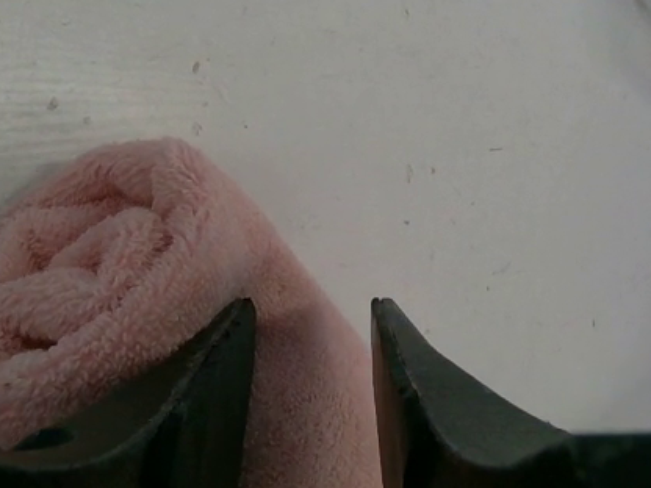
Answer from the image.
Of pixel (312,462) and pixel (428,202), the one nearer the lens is pixel (312,462).
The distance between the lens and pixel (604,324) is 14.6 in.
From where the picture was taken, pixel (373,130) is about 9.2 in away.
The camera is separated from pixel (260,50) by 7.8 in.
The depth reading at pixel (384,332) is 4.7 in.
